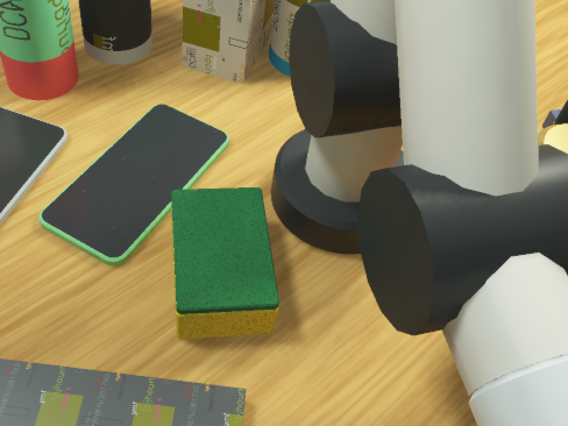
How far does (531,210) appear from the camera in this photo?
0.308 meters

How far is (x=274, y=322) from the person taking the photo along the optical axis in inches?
17.11

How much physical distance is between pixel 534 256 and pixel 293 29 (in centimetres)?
21.0

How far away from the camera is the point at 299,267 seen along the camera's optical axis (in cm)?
48.3

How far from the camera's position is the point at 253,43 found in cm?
58.8

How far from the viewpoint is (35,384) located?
1.282 feet

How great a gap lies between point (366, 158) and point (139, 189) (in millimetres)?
169

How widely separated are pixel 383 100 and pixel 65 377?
244 millimetres

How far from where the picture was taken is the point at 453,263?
296 mm

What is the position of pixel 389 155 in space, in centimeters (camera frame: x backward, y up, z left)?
(-45.3, 3.8, -6.9)

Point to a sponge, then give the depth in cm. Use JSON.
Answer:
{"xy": [222, 263], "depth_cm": 43.1}

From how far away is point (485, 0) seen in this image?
0.291 metres

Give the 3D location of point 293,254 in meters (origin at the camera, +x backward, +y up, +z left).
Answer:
(-0.489, -0.029, -0.007)

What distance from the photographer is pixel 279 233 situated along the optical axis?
1.639ft
